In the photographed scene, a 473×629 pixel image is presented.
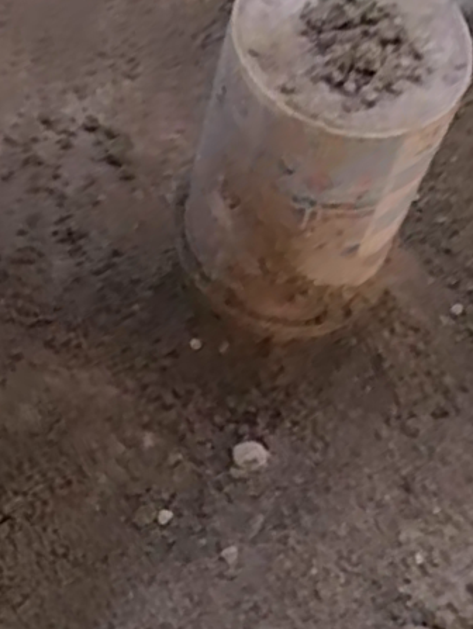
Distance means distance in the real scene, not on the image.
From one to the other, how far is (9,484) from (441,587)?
0.809ft

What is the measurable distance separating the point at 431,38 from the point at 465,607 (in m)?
0.277

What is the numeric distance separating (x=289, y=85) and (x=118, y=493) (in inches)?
10.28

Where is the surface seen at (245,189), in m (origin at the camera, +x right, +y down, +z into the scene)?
(0.004, -0.053, 0.379)

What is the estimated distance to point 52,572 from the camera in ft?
1.543

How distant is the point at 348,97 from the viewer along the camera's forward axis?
34.5 centimetres

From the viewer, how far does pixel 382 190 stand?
0.370 meters

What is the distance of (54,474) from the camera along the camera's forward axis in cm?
49.7

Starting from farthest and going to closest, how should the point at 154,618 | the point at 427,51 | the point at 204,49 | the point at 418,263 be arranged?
the point at 204,49 → the point at 418,263 → the point at 154,618 → the point at 427,51

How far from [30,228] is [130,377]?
0.122 metres

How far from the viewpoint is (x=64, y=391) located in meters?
0.525

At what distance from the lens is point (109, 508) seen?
49.4cm

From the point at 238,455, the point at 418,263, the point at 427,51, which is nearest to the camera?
the point at 427,51

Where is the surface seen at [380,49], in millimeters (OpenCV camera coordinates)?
(56, -102, 350)

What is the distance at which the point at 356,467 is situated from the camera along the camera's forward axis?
48.6 centimetres

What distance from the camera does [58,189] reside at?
1.927ft

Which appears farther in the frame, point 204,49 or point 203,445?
point 204,49

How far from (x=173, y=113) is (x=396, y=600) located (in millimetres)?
361

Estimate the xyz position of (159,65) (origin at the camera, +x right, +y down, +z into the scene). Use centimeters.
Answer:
(-5.5, -17.7, 63.8)

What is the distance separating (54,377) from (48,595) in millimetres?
132

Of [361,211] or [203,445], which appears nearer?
[361,211]

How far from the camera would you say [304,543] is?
1.505ft

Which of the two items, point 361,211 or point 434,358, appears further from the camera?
point 434,358
